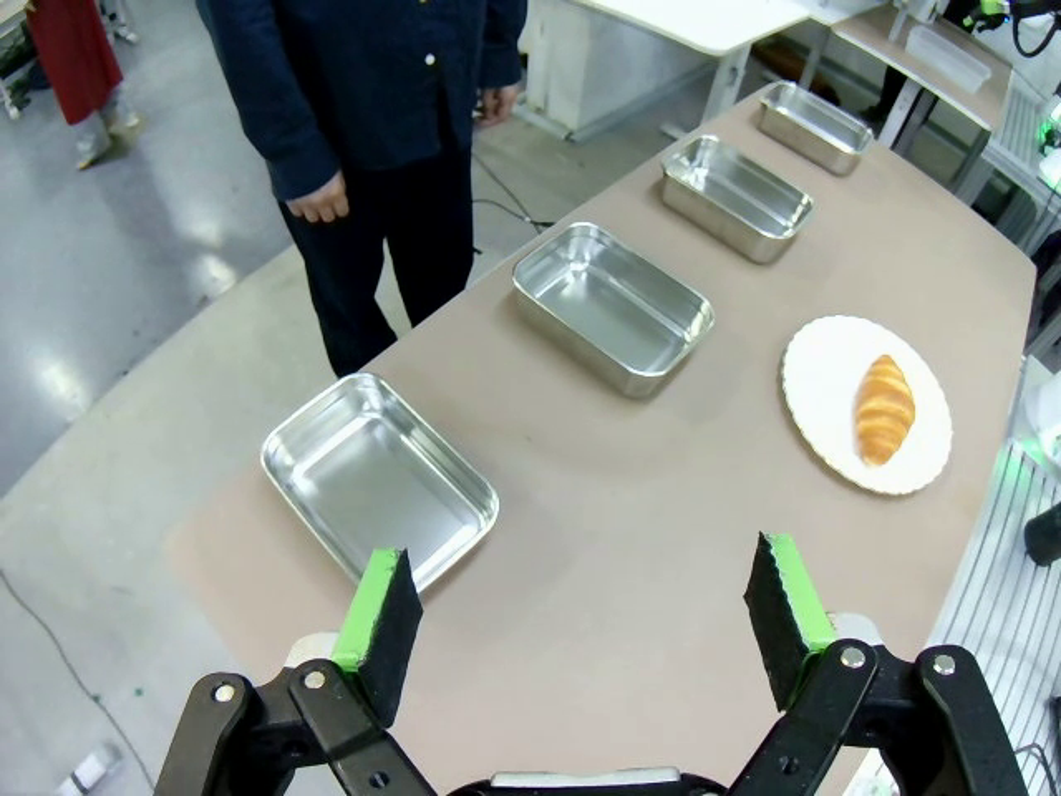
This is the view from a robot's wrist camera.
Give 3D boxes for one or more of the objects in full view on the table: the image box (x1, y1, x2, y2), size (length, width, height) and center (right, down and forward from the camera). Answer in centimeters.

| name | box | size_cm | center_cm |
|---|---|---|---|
| rectangular metal tray | [260, 373, 499, 590] | [17.6, 13.0, 4.7] | [-12.9, 7.2, 48.5] |
| rectangular metal tray | [514, 222, 715, 398] | [18.5, 13.8, 5.3] | [7.5, -8.8, 59.4] |

